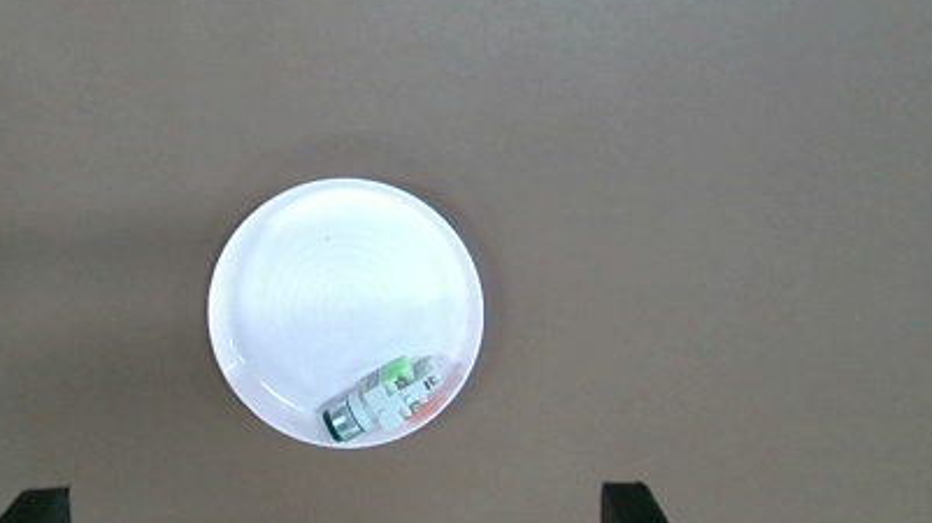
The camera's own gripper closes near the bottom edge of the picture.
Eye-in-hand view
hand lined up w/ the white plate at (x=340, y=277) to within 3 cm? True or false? False.
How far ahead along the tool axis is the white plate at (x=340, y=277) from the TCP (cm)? Approximately 44.3 cm.
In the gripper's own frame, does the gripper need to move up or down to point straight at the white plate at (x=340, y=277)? Down.
